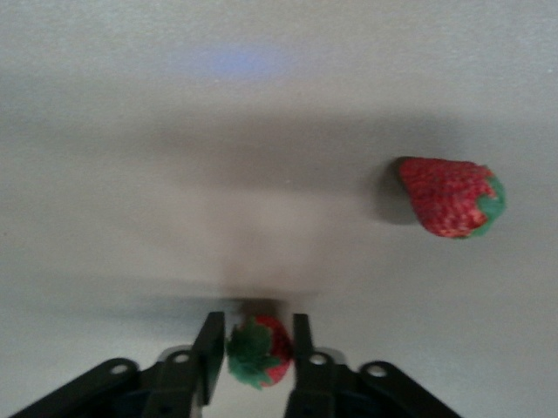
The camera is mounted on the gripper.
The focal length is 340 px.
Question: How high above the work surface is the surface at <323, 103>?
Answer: 0.000 m

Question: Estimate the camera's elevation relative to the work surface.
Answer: 0.137 m

